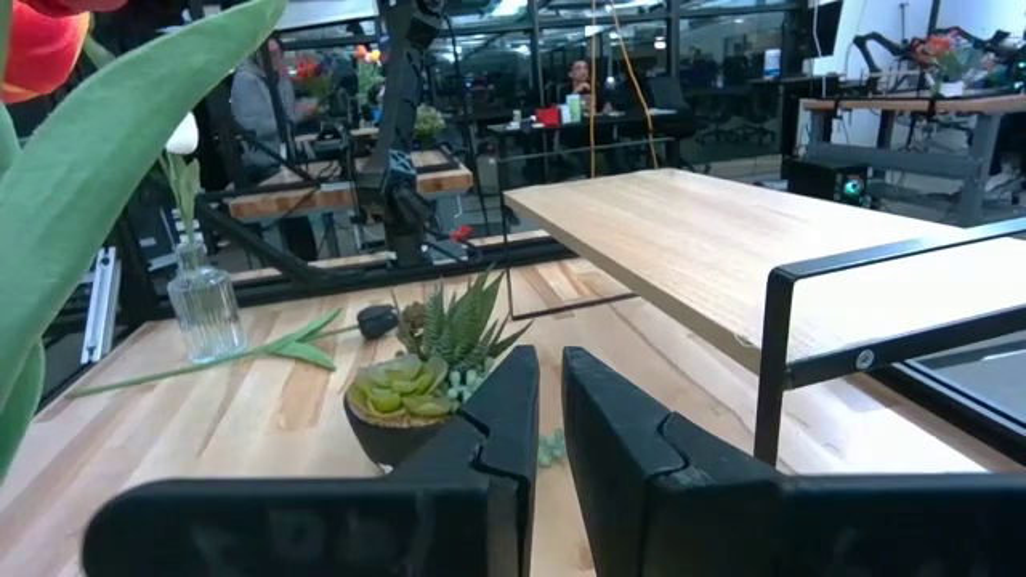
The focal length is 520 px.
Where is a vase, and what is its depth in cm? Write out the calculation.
Location: (201, 290)
Edge pixels: (186, 243), (220, 356)
Size in the image = sqrt((220 - 186)^2 + (356 - 243)^2) = 118 px
True size ≈ 12.8 cm
Depth = focal length * true size / size in the image = 520 * 12.8 / 118 = 56.4 cm
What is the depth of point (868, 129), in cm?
340.3
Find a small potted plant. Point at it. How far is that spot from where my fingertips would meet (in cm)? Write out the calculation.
Where the fingertips would meet: pixel (560, 374), depth ≈ 10.9 cm
Small potted plant: pixel (407, 391), depth ≈ 33.3 cm
Forward = object depth - fingertip depth = 33.3 - 10.9 = 22.4 cm
Right of the fingertips ≈ -7.6 cm
Down from the fingertips ≈ 4.9 cm
Distance = sqrt(forward^2 + right^2 + down^2) = sqrt(22.4^2 + (-7.6)^2 + 4.9^2) = 24.2 cm
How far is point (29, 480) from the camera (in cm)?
39.9
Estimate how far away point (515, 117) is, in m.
3.550
